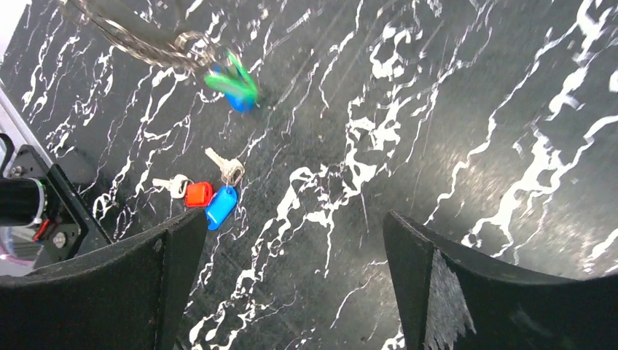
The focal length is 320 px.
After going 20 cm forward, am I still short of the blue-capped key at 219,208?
No
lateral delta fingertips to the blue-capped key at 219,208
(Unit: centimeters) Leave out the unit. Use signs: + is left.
7.6
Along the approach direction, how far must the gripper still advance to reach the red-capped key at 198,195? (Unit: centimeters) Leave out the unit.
10.0
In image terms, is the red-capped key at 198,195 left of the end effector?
Yes
